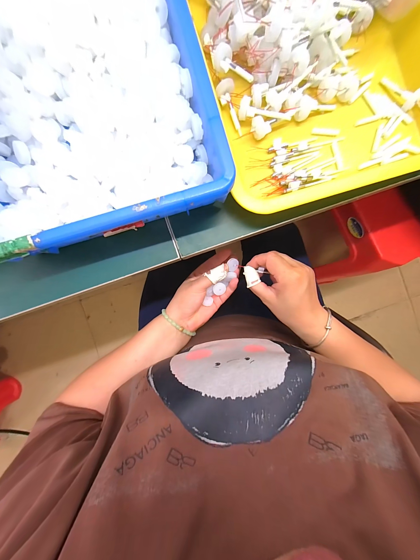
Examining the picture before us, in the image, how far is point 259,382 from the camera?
0.692 feet

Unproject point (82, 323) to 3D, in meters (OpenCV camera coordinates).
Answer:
(-0.599, 0.205, 0.949)

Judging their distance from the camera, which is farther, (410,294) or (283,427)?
(410,294)

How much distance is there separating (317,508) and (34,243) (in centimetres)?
30.7

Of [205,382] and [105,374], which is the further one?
[105,374]

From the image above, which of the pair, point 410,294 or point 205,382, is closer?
point 205,382

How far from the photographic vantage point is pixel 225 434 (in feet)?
0.615

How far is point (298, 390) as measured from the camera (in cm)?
20.4

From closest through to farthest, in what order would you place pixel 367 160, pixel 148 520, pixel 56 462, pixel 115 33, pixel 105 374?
1. pixel 148 520
2. pixel 56 462
3. pixel 115 33
4. pixel 367 160
5. pixel 105 374

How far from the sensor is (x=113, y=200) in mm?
210

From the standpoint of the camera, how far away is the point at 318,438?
0.179 meters

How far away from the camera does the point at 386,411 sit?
18.0 cm

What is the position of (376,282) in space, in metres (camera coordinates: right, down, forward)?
(0.774, 0.012, 0.937)

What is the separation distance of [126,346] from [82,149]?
10.01 inches

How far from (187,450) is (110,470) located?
6.1cm

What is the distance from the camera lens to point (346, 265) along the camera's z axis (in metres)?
0.604

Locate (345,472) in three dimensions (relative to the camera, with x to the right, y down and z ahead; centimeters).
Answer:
(10.8, 15.4, 16.1)

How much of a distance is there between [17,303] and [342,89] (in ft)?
1.451

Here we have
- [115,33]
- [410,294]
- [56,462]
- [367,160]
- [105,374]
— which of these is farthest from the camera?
[410,294]

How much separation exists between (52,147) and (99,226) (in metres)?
0.118

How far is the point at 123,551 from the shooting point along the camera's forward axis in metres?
0.126

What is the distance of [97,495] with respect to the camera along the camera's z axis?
14.3cm

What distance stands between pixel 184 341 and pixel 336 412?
0.678ft
